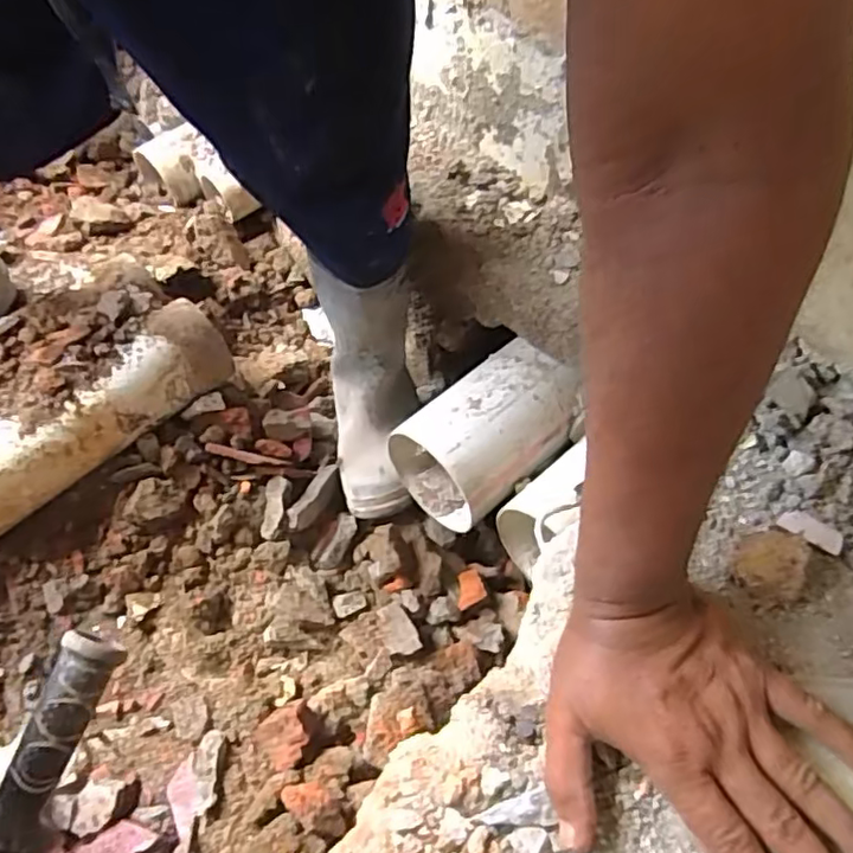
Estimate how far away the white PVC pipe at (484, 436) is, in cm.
82.1
